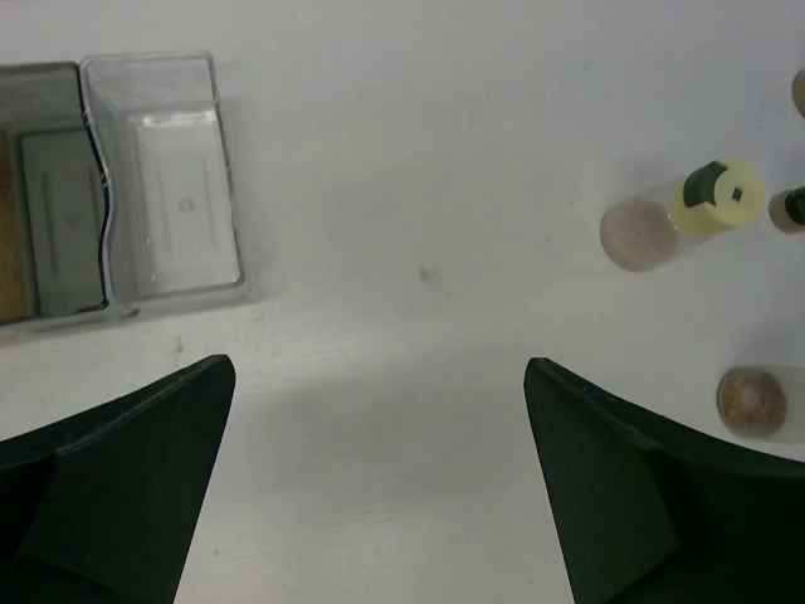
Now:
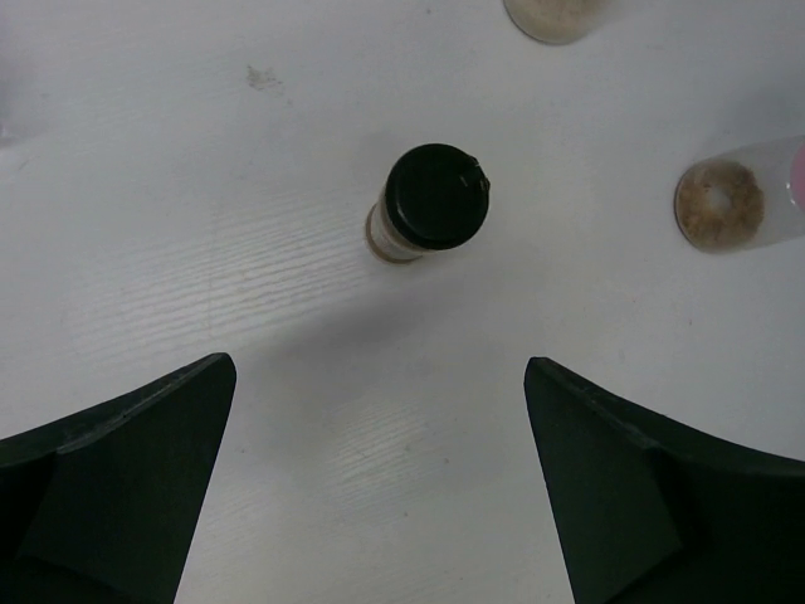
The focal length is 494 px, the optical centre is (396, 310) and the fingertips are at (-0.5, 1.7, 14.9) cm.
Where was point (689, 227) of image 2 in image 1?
[729, 417]
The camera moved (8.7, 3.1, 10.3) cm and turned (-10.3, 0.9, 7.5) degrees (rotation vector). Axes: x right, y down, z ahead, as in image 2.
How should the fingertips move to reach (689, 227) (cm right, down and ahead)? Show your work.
Match in image 1: (729, 417)
Lens distortion: small
Corrected for the turn = (729, 417) rotated by (10.3, -0.9, -7.5) degrees = (718, 284)
Parallax in y = 284 - 227 = 57 px
Pixels from centre = 284 - 310 = -26 px
Depth = (focal length * move down - pixels from centre * move ahead) / parallax = (494 * 3.1 - (-26) * 10.3) / 57 = (1531.4 - (-267.8)) / 57 = 1799.2 / 57 = 31.6 cm
Right of the camera: about 19.0 cm
Down from the camera: about -5.4 cm
Offset = (right, down, depth) - fingertips = (19.0, -5.4, 31.6) - (-0.5, 1.7, 14.9) = (19.5, -7.1, 16.7) cm
Between the fingers? no
